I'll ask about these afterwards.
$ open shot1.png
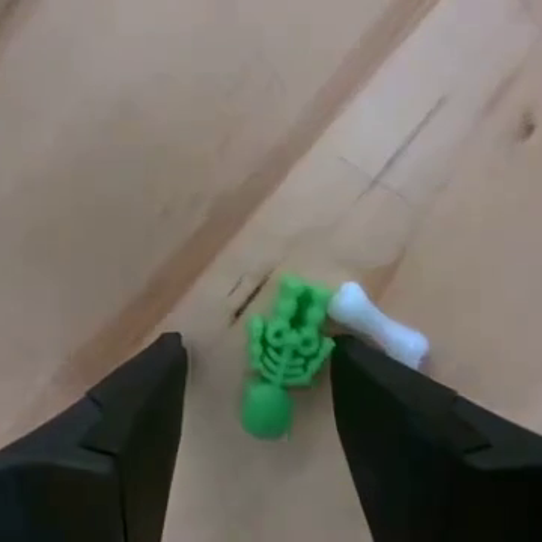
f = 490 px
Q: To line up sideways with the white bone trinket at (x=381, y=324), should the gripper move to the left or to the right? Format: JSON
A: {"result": "right"}
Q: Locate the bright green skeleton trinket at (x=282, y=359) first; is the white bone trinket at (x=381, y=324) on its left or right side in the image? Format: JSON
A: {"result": "right"}
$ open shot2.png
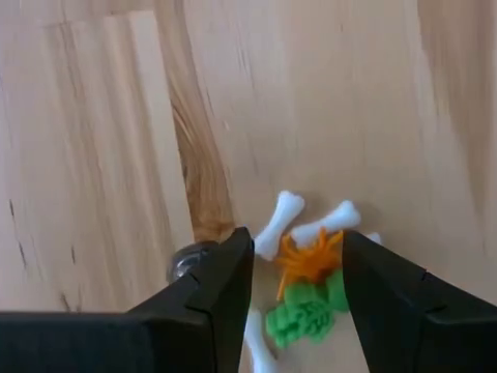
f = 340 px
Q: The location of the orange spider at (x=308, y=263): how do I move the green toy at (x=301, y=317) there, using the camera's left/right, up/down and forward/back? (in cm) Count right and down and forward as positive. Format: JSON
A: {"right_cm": 0.3, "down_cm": -1.8, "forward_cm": 0.4}
